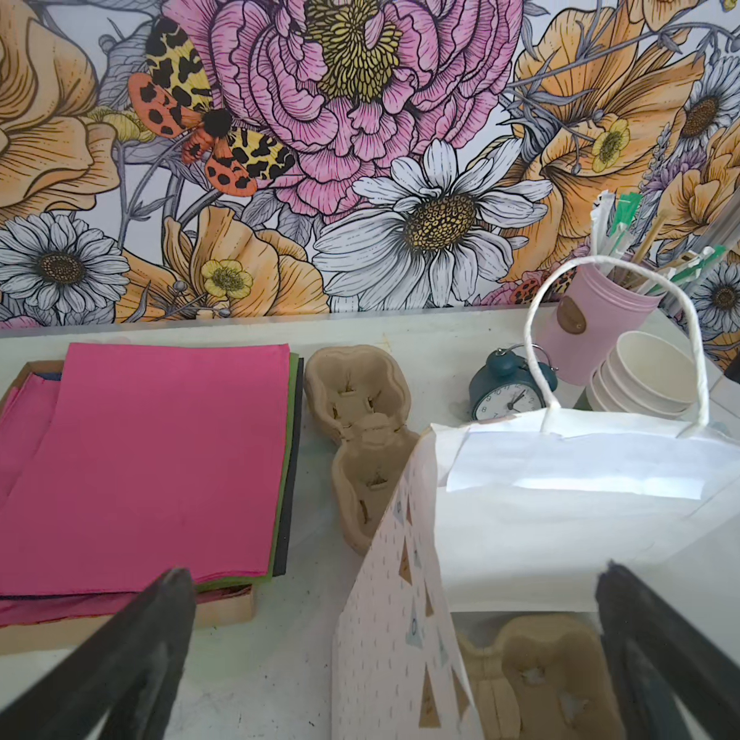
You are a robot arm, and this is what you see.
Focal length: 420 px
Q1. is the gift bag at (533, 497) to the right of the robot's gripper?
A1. yep

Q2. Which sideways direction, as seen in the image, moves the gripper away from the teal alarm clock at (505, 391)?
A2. left

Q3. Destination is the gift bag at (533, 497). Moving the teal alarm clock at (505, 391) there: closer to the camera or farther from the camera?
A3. closer

